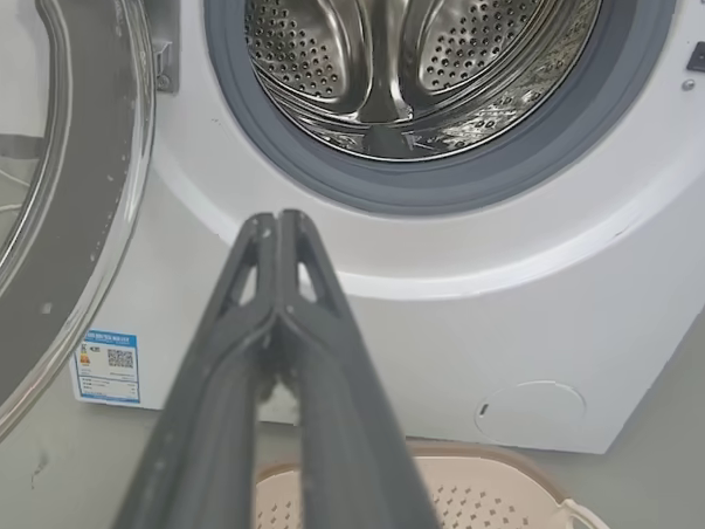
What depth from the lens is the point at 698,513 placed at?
2.372 ft

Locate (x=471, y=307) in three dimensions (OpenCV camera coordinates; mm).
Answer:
(111, 39, 569)

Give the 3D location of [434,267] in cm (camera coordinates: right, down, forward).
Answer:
(7.5, 0.2, 55.7)

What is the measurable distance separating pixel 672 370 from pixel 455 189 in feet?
1.89

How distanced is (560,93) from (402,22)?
0.36 meters

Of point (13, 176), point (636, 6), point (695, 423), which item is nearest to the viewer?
point (13, 176)

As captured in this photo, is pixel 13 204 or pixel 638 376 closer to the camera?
pixel 13 204

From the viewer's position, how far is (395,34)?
31.26 inches

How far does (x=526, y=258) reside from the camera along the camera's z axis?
21.80 inches

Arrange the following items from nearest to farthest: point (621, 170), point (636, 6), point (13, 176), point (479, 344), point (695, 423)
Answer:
point (13, 176), point (636, 6), point (621, 170), point (479, 344), point (695, 423)

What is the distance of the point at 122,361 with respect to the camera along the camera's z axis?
607mm

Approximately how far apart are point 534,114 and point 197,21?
300 mm

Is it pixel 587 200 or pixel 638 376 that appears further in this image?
pixel 638 376

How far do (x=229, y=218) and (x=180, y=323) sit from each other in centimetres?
12.9

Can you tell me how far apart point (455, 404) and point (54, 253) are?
1.546 ft

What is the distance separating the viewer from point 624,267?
54.6 centimetres

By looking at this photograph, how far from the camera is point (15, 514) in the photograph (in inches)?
22.58

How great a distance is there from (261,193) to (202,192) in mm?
52

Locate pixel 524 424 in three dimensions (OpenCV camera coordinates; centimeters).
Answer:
(18.9, 17.6, 68.6)

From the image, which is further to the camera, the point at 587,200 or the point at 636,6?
the point at 587,200

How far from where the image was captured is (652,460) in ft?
2.53

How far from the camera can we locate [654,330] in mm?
599

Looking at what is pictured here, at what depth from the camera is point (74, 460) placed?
62.7 cm
